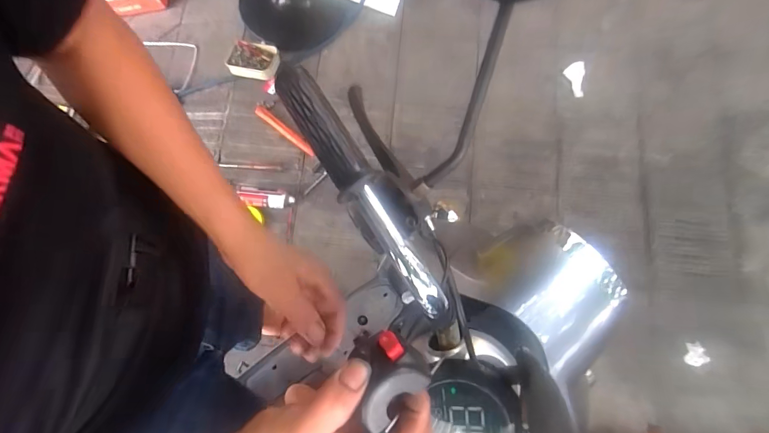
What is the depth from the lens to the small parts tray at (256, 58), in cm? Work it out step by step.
Opposite edges: (225, 61), (280, 60)
True span across the view ~ 20.2 cm
Span in pixels = sqrt((280 - 225)**2 + (61 - 60)**2) = 55 px
Focal length ~ 400 px
Depth = focal length * true span / span in pixels = 400 * 20.2 / 55 = 146.9 cm
